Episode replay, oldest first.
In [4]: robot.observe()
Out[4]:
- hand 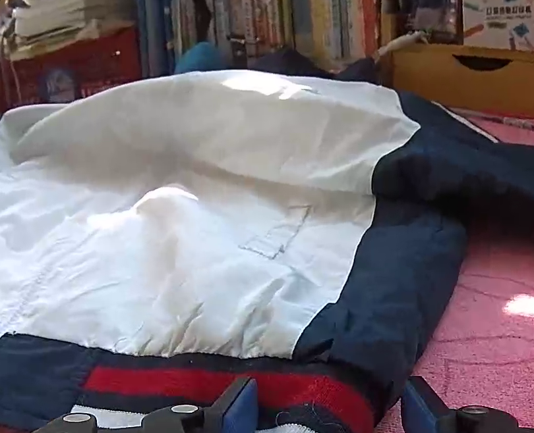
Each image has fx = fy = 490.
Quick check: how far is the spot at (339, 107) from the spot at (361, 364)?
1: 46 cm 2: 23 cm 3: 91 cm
2

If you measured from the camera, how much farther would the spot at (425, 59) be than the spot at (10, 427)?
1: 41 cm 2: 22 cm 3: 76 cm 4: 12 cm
1

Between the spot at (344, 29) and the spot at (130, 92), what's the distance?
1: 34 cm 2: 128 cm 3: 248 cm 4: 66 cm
1

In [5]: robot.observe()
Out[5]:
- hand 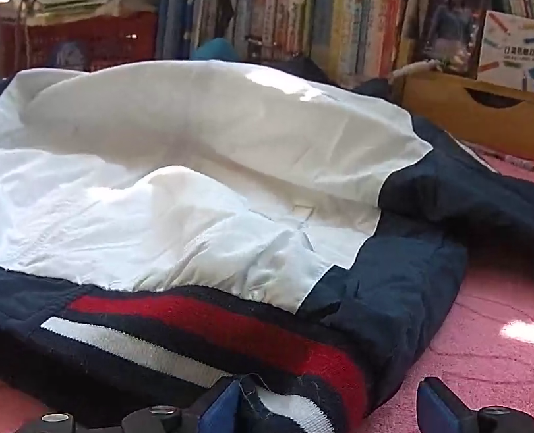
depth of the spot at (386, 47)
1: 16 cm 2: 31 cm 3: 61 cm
3

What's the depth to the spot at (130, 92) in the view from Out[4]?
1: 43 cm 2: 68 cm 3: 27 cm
1

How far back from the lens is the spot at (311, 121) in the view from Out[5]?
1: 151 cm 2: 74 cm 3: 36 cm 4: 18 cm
3

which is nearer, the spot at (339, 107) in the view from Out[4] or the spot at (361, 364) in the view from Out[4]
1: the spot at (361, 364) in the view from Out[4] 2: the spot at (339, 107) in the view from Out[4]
1

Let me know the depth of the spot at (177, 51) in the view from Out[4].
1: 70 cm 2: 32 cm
1

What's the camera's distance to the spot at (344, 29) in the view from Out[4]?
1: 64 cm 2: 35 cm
1

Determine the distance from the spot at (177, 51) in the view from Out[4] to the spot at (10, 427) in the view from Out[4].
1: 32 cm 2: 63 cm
2

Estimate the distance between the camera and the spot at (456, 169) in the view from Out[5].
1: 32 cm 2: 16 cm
1

